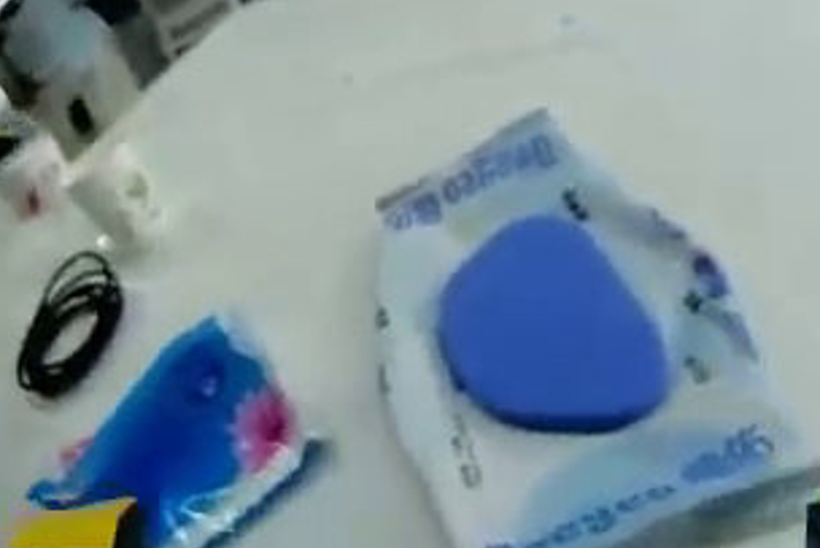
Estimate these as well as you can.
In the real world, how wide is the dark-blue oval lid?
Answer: 7.1 cm
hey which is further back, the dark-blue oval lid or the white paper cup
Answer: the white paper cup
